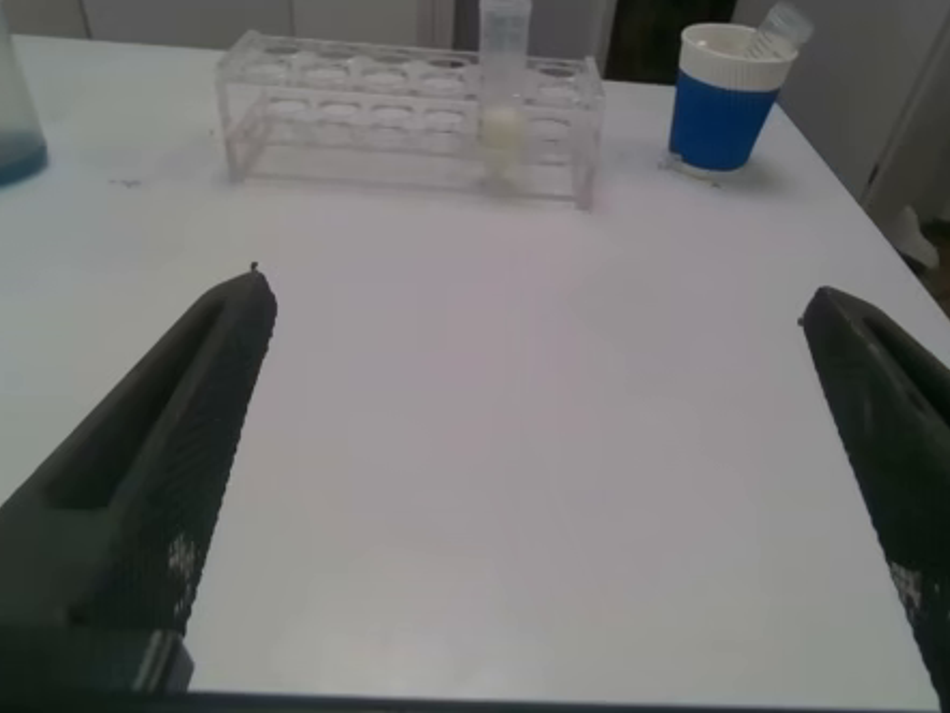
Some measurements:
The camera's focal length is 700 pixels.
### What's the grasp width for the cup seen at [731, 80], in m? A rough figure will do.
Around 0.06 m

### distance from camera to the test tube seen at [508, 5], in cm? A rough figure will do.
Around 40 cm

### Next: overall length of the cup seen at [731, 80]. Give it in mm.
Around 101 mm

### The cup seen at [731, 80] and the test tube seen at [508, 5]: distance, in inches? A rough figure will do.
Around 6 in

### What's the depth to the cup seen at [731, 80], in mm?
Around 453 mm

